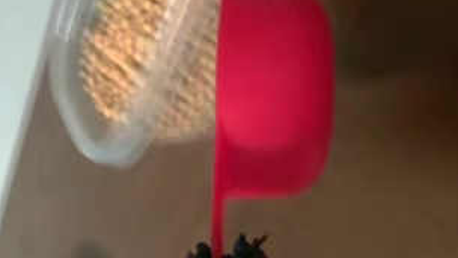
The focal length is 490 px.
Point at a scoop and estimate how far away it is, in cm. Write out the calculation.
Location: (273, 65)
Opposite edges: (216, 117), (332, 120)
Apparent size = √((332 − 216)² + (120 − 117)²) = 116 px
Real size ≈ 2.5 cm
Distance = focal length × real size ÷ apparent size = 490 × 2.5 ÷ 116 = 10.6 cm
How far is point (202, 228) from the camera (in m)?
0.295
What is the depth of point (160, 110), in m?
0.234
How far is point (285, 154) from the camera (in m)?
0.101
